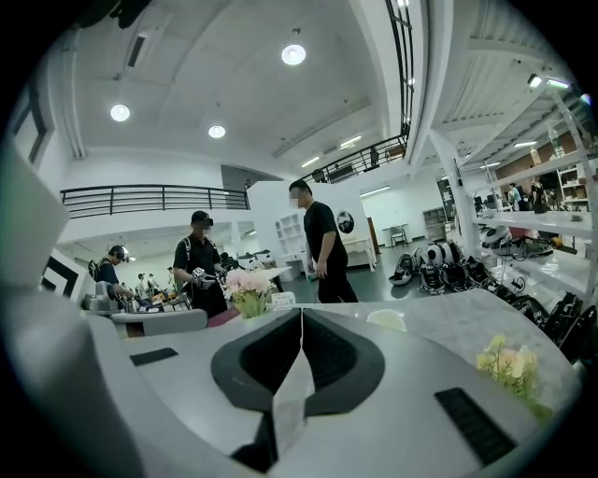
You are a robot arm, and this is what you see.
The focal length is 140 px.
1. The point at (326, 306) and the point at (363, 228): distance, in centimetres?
301.4 cm
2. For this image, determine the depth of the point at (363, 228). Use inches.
127.2 in
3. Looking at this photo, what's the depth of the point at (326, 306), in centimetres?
61.8 cm
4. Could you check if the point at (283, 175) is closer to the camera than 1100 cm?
yes
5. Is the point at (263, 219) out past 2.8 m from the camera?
yes
